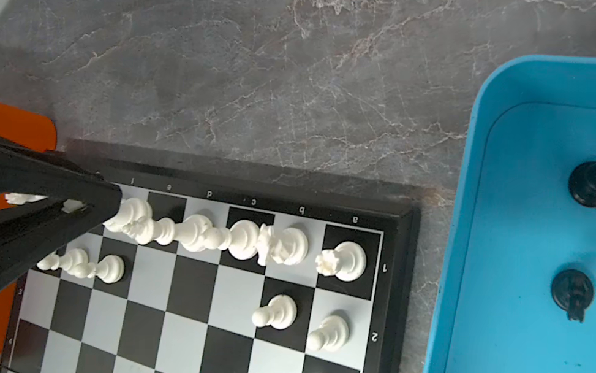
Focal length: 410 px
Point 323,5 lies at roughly twenty-six centimetres from the camera.
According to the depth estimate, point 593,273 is sixteen centimetres from the camera.
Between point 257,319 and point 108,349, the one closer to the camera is point 257,319.
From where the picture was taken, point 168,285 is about twenty-seven centimetres away.
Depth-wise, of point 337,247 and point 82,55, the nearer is point 337,247.
